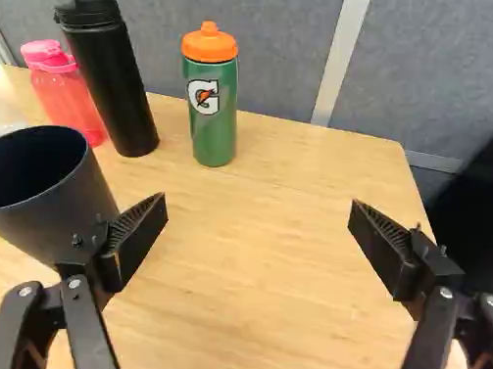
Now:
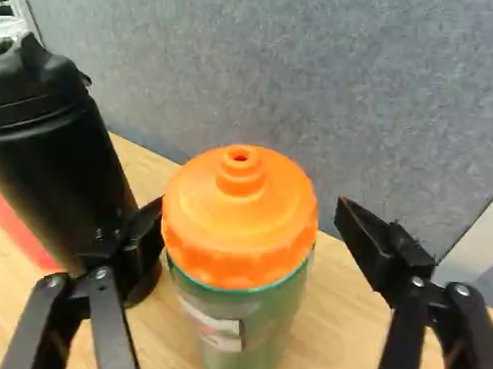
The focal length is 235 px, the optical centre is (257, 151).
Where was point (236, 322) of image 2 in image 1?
[216, 82]
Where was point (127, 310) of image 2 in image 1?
[143, 157]
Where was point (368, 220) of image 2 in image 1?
on the gripper
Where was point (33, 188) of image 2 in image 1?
[102, 60]
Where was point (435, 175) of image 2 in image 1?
[297, 61]
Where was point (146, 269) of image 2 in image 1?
on the gripper
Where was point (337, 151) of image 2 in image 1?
[248, 58]
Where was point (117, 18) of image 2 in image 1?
out of view
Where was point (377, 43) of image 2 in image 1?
out of view
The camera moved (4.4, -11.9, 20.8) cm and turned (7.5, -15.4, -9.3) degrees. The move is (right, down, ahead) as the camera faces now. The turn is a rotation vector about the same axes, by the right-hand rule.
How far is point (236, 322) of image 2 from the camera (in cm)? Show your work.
Same point in image 1: (216, 82)
Lens distortion: small
Corrected for the turn = (216, 82) rotated by (-7.5, 15.4, 9.3) degrees = (289, 114)
Disparity in y = 114 − 322 = -208 px
Pixels from centre = 114 − 151 = -37 px
Depth = (focal length × move down − pixels from centre × move ahead) / disparity = (235 × (-11.9) − (-37) × 20.8) / (-208) = (-2796.5 − (-769.6)) / (-208) = -2026.9 / (-208) = 9.7 cm
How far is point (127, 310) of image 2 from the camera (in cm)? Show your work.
Same point in image 1: (143, 157)
Lens distortion: small
Corrected for the turn = (143, 157) rotated by (-7.5, 15.4, 9.3) degrees = (211, 174)
Disparity in y = 174 − 310 = -136 px
Pixels from centre = 174 − 151 = 23 px
Depth = (focal length × move down − pixels from centre × move ahead) / disparity = (235 × (-11.9) − 23 × 20.8) / (-136) = (-2796.5 − 478.4) / (-136) = -3274.9 / (-136) = 24.1 cm
